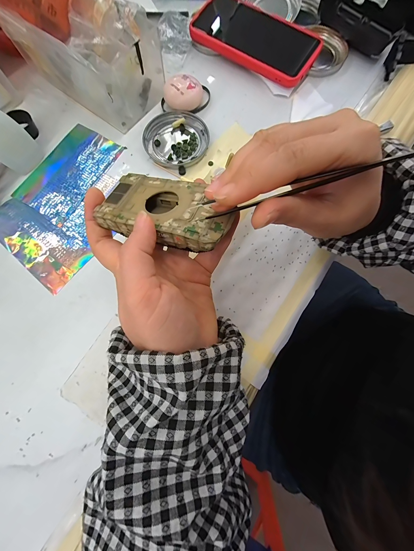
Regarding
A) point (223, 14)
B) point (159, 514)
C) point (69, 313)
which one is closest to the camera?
point (159, 514)

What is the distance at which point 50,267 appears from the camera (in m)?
0.25

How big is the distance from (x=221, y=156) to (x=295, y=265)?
0.14 m

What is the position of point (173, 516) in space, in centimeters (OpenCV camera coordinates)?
(-1.9, 13.4, 12.8)

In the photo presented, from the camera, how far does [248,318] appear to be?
0.23 meters

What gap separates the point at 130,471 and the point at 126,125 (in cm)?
35.0

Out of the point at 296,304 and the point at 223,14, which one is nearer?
the point at 296,304

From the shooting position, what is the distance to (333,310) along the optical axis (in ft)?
1.35

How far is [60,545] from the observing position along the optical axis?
192 millimetres

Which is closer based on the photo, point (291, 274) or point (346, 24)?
point (291, 274)

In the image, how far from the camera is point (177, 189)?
6.61 inches

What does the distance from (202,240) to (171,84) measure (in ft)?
0.84

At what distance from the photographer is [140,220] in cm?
14.1

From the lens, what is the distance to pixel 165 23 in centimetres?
32.2

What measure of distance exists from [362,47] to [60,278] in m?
0.49

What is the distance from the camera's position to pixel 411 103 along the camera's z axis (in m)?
0.30

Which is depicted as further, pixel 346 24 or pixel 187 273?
pixel 346 24

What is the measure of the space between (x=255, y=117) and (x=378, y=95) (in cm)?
16.4

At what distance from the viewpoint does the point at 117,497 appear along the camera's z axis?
0.12m

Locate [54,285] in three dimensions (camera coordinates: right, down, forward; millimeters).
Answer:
(-164, 11, 246)

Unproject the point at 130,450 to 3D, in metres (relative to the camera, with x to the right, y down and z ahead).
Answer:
(-0.041, 0.093, 0.123)

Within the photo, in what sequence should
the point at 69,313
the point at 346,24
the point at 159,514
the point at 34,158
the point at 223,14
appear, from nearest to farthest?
the point at 159,514
the point at 69,313
the point at 34,158
the point at 346,24
the point at 223,14

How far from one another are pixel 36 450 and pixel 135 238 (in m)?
0.23
